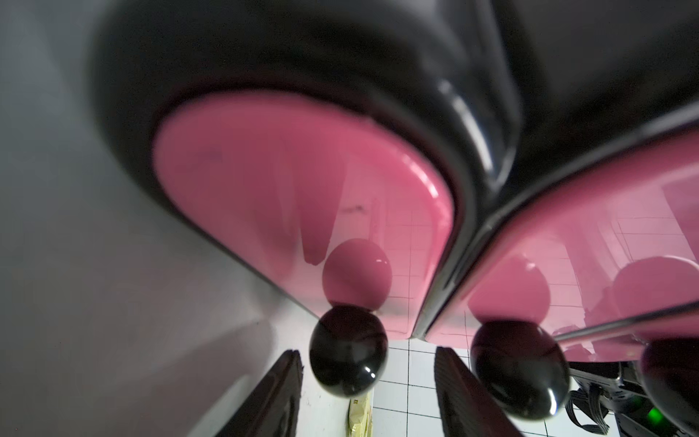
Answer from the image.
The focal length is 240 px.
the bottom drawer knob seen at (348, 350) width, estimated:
2.8 cm
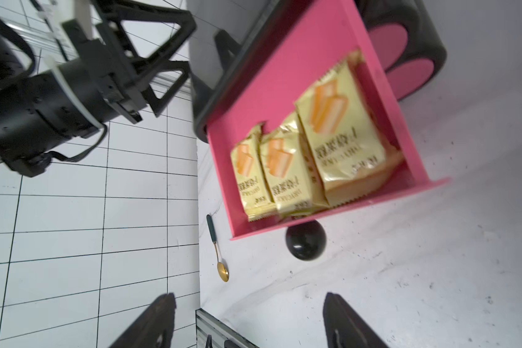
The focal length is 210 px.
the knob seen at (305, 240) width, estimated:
3.0 cm
